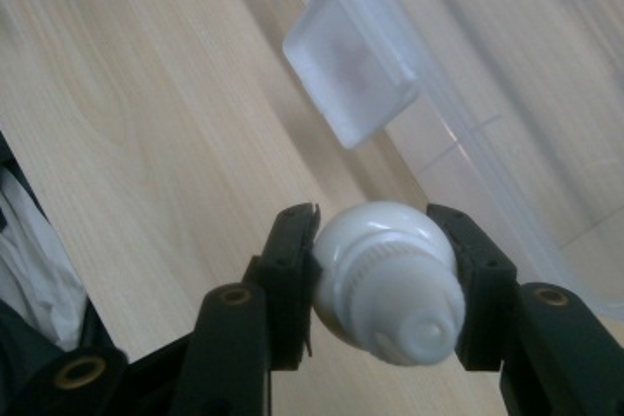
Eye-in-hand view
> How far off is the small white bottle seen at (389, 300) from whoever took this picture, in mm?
It's roughly 68 mm from the lens.
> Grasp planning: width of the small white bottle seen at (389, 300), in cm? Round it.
I'd estimate 3 cm.
